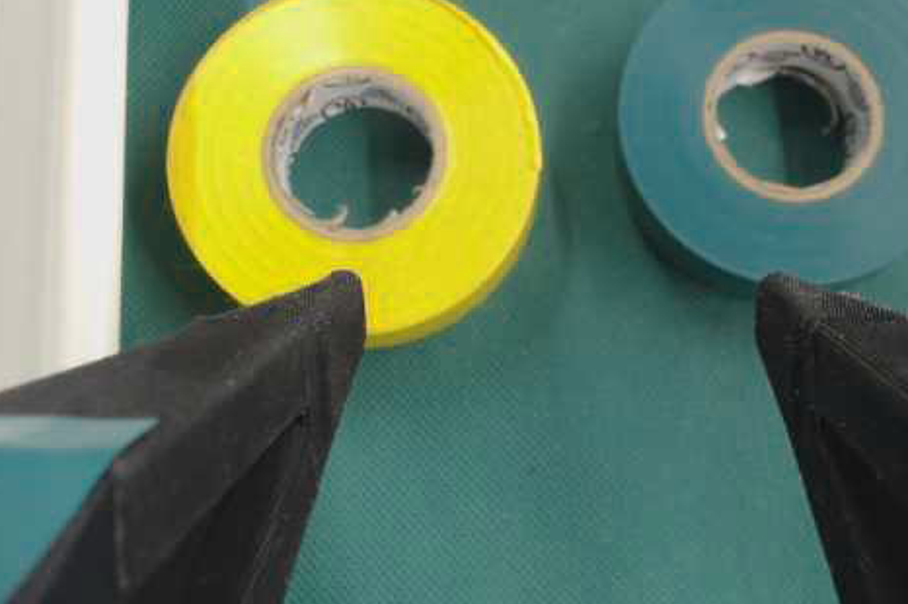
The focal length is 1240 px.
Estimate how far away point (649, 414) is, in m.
0.252
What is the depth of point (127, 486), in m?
0.094
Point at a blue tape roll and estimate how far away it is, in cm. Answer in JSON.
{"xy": [815, 22], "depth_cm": 25.5}
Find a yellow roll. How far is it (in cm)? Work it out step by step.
Position in the image: (330, 47)
Edges: (182, 95), (531, 213)
Apparent span = sqrt((531 - 182)^2 + (213 - 95)^2) = 368 px
Real span ≈ 7.3 cm
Depth = focal length * real span / apparent span = 1240 * 7.3 / 368 = 24.6 cm
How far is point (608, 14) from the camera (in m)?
0.272
